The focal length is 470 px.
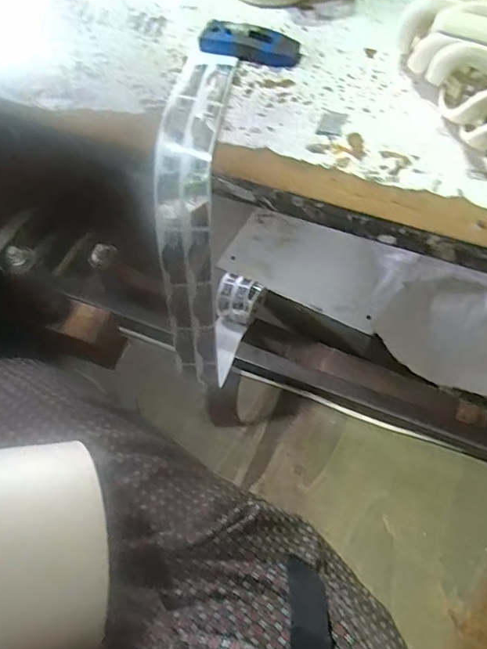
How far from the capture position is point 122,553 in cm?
40.2

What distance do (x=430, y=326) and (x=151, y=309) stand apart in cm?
64.1

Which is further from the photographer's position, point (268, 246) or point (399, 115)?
point (268, 246)

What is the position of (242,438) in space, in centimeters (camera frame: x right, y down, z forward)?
(-0.2, 22.5, 94.1)

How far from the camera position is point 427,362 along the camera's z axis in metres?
0.803

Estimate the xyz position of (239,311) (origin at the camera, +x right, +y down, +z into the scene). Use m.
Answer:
(-0.007, -0.028, 1.008)

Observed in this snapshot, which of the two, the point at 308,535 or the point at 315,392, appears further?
the point at 315,392

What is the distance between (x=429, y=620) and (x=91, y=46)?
1043 mm

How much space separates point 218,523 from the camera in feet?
1.379

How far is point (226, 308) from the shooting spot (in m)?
1.024

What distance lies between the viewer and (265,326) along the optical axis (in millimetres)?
1050

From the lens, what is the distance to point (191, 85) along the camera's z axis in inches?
24.26

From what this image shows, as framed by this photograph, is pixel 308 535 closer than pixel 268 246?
Yes

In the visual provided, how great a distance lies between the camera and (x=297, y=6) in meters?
0.710

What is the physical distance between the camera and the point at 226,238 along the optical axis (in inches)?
43.56

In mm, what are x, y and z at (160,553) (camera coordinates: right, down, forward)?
(-70, 194, 404)

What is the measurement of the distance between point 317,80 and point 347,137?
0.117 m

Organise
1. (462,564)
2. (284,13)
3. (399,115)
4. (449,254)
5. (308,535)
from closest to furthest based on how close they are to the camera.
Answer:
(308,535)
(449,254)
(399,115)
(284,13)
(462,564)

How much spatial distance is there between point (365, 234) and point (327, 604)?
0.378 metres

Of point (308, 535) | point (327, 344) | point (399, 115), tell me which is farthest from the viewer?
point (327, 344)

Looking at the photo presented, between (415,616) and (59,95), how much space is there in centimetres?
96.9

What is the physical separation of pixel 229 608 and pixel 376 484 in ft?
1.944

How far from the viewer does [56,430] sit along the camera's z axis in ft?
1.490
